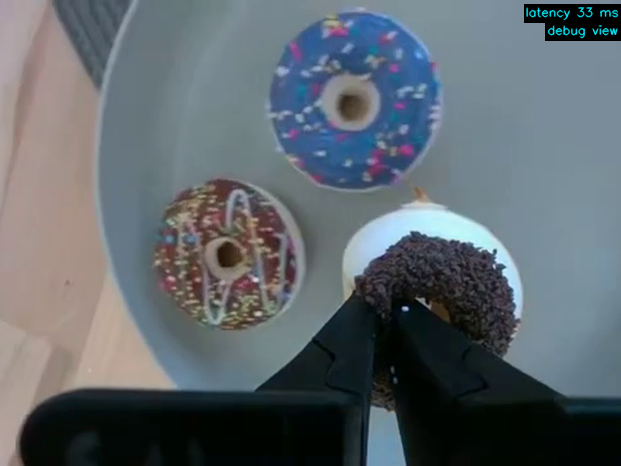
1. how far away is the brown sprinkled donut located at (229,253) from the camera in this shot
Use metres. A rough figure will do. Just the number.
0.13
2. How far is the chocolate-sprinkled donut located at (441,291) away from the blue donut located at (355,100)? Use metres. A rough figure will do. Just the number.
0.06
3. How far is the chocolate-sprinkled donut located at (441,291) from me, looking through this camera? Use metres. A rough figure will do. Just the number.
0.10
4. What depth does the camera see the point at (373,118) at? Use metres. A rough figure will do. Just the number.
0.11
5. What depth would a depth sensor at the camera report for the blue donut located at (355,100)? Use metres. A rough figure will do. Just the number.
0.11
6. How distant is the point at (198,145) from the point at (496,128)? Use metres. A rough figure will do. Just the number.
0.09
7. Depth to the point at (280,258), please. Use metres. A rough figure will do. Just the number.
0.12
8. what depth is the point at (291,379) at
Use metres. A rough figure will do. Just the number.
0.06
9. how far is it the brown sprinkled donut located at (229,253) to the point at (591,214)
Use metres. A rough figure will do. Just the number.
0.11
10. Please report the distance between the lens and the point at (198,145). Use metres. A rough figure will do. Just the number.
0.14
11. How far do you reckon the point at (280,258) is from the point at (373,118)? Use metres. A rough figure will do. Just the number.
0.05
